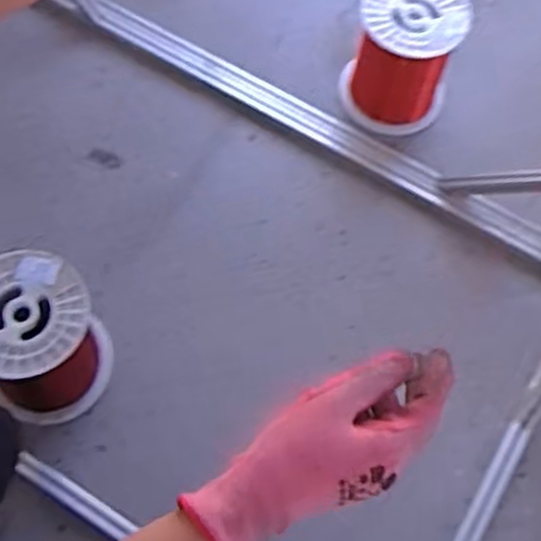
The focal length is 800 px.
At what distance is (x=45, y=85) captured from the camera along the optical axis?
1566 millimetres

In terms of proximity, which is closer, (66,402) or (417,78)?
(66,402)

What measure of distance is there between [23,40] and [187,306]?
0.675 meters

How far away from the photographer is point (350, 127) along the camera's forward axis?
1562 mm

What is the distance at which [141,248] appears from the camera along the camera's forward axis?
1458 mm

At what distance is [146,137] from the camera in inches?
60.34

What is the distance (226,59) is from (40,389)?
761 millimetres

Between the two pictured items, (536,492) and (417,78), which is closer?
(536,492)

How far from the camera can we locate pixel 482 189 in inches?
56.82

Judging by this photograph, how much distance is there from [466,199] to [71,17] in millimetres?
881

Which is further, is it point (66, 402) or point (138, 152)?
point (138, 152)

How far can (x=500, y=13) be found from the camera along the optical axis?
173.9 cm

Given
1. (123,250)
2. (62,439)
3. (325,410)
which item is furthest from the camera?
(123,250)

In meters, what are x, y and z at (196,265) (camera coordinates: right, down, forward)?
(-0.134, -0.008, 1.449)

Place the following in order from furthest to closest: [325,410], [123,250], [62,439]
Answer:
[123,250], [62,439], [325,410]

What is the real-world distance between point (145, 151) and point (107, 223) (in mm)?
162

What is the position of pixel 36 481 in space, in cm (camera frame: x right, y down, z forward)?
(-34.5, 31.0, 116.9)

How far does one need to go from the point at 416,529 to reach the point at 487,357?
31.2 centimetres

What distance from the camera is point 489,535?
129.1cm

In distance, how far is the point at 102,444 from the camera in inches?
50.35

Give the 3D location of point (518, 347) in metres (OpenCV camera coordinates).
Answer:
(0.416, 0.128, 1.357)

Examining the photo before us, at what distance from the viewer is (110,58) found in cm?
160.7

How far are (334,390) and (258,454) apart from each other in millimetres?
52
